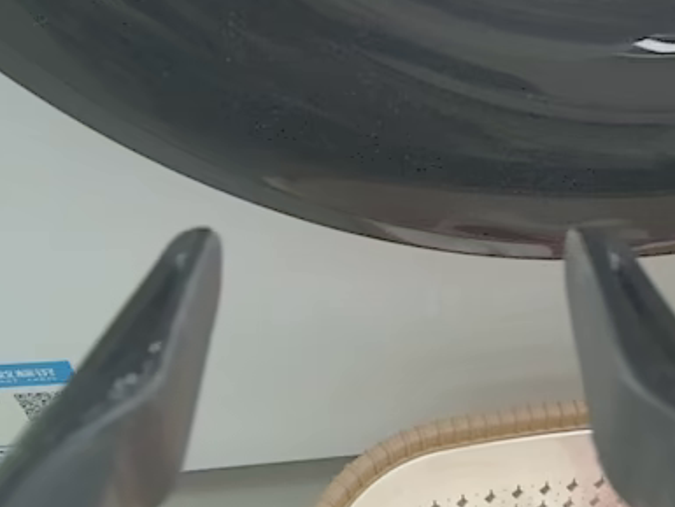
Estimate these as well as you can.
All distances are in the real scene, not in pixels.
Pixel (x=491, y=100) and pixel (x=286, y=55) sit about 63 millimetres from each other.
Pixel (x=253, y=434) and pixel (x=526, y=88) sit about 258 millimetres from each other.
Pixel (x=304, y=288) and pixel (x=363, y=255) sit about 32 millimetres from each other.
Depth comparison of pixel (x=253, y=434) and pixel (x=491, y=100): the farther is pixel (x=253, y=434).
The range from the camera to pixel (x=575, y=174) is 269 millimetres.
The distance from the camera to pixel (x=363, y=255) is 328 millimetres.
